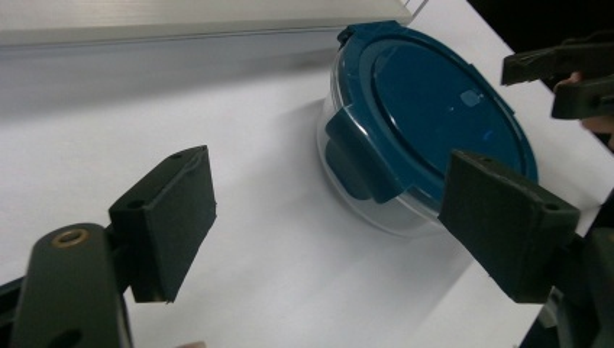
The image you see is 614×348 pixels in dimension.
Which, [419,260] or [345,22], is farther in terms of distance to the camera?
[345,22]

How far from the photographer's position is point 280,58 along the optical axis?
0.257 m

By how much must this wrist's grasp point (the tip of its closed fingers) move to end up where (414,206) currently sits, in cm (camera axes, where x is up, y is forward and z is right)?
(-2.1, 4.7, 4.8)

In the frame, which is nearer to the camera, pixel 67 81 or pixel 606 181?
pixel 67 81

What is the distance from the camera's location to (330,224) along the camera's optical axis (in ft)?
0.661

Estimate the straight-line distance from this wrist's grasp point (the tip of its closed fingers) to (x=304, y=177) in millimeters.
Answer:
103

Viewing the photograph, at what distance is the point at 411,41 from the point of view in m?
0.217

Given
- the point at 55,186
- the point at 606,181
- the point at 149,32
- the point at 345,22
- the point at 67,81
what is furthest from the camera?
the point at 606,181

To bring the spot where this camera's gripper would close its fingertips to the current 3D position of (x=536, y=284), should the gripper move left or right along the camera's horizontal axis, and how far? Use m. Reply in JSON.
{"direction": "right", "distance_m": 0.052}

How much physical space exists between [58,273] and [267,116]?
0.175 m

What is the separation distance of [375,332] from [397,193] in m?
0.088

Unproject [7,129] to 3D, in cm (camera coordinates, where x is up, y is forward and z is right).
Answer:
(2.1, 14.8, -14.2)

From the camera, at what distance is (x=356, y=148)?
0.154 m

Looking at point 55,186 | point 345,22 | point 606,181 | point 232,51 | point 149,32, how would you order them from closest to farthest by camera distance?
point 55,186 < point 149,32 < point 232,51 < point 345,22 < point 606,181

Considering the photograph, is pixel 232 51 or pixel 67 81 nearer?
pixel 67 81

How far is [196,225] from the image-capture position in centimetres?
9.2

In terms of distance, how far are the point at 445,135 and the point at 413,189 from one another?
0.163ft

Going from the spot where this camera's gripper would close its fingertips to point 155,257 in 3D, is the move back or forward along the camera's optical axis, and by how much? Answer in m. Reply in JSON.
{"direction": "back", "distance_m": 0.035}

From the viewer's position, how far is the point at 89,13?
0.183 metres

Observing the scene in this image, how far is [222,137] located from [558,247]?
0.565 ft

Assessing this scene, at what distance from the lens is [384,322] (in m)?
0.183

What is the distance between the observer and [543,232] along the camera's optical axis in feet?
0.237

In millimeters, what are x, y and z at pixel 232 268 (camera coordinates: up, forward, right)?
(-49, 162, -38)

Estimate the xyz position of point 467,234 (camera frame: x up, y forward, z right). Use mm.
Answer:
(-18, 96, 49)

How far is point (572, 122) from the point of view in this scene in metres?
0.470

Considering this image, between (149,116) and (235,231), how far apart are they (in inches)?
3.31

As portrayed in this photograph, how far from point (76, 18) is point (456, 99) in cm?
23.3
